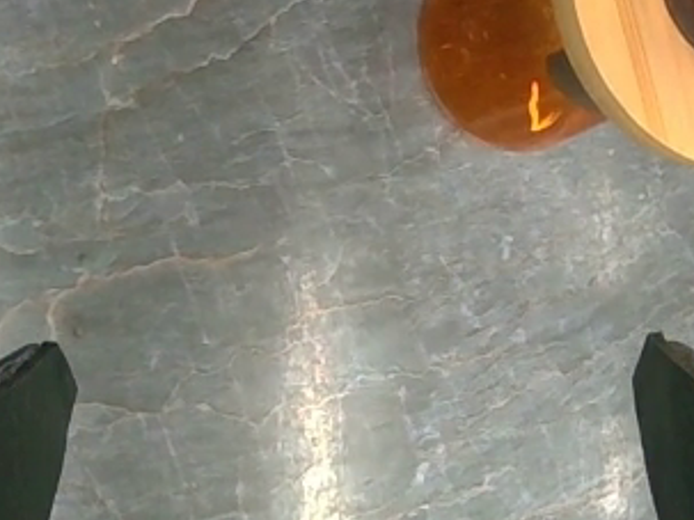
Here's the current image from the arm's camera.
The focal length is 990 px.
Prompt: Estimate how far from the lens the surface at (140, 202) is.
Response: 375 millimetres

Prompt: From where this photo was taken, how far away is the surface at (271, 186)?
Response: 392 millimetres

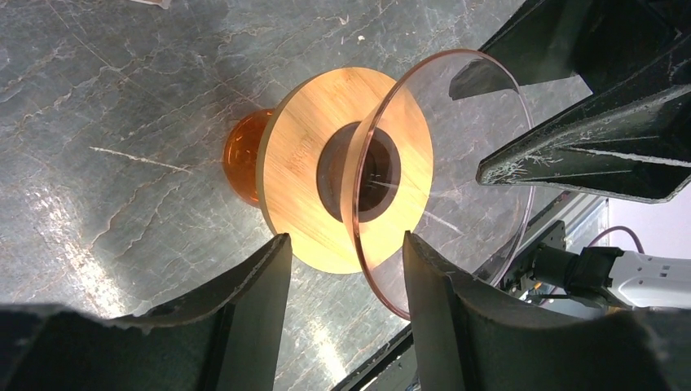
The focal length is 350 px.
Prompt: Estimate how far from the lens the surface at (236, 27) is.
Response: 287 millimetres

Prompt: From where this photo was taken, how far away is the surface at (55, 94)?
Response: 230 millimetres

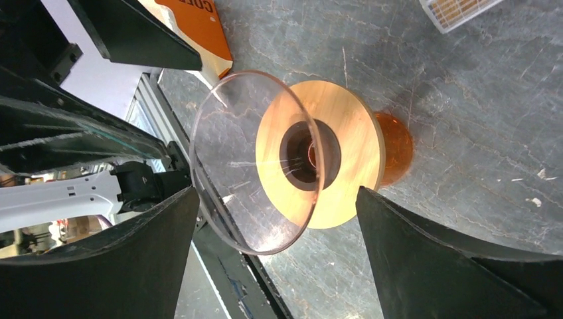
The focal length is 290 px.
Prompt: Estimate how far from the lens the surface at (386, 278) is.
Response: 110 millimetres

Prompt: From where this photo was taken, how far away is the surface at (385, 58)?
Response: 326 millimetres

